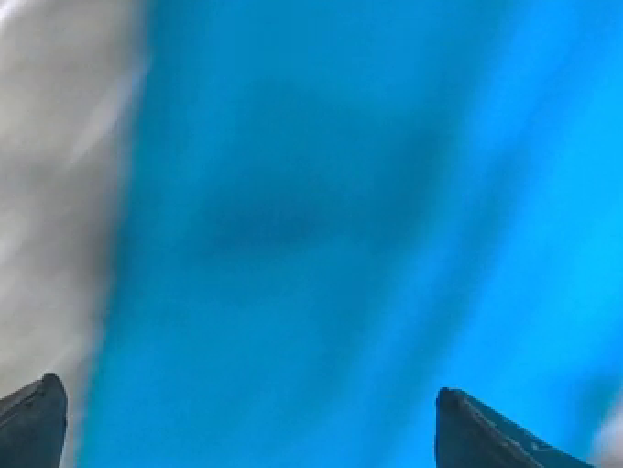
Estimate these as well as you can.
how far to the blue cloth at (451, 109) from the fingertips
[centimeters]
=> 10
